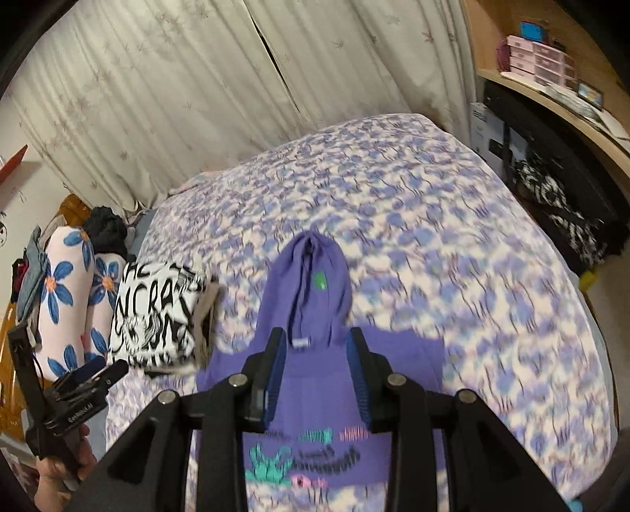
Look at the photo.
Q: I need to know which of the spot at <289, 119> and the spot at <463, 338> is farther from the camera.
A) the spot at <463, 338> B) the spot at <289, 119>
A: B
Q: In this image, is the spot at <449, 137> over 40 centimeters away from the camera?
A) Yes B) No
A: A
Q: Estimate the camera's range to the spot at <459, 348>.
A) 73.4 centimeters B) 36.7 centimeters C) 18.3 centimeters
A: B
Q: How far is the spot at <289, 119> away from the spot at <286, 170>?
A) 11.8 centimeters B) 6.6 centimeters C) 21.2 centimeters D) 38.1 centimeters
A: D
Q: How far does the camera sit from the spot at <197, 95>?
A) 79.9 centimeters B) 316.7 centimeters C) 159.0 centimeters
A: A
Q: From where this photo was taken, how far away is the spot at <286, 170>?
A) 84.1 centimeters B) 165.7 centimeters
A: A
